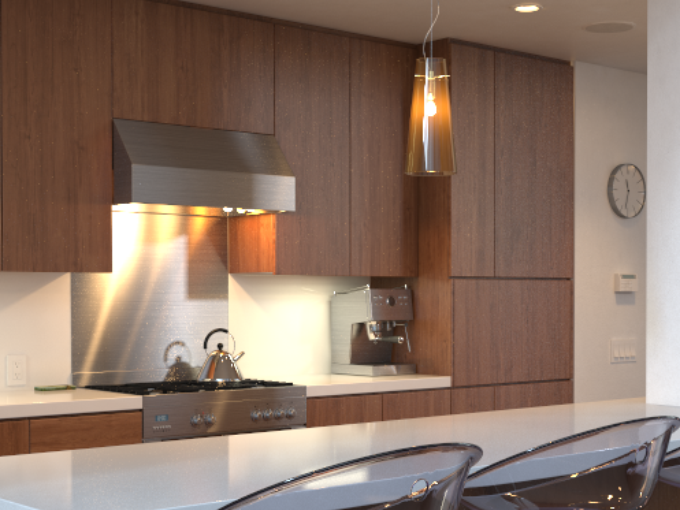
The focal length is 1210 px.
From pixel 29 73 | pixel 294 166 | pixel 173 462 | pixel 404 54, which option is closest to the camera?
pixel 173 462

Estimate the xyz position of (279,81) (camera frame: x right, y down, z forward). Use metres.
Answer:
(-0.27, -0.78, 5.51)

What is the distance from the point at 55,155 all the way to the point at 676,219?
2.38 meters

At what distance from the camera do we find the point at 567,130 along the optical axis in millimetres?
6414

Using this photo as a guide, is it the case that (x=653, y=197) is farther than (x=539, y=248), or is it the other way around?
(x=539, y=248)

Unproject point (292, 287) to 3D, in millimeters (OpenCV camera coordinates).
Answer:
(-234, 163, 5985)

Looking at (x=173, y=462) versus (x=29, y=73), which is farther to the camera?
(x=29, y=73)

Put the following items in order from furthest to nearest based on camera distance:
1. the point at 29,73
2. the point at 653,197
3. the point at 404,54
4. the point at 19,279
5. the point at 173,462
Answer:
the point at 404,54
the point at 19,279
the point at 29,73
the point at 653,197
the point at 173,462

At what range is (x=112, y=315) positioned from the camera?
536 cm

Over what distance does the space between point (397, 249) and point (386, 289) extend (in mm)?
202

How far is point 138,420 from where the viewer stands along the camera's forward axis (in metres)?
4.75

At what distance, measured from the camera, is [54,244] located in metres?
4.80

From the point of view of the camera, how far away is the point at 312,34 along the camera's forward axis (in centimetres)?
564

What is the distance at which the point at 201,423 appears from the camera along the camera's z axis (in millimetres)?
4899

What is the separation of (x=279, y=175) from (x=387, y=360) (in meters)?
1.31

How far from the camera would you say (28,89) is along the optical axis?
4.75m

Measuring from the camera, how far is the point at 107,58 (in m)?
4.97

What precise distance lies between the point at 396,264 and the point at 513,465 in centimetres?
360

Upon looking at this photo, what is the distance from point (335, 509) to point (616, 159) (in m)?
5.08

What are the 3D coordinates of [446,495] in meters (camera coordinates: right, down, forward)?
(0.18, 0.41, 2.02)

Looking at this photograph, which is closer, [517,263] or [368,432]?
[368,432]

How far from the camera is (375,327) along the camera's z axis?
593 cm

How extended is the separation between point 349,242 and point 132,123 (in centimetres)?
125
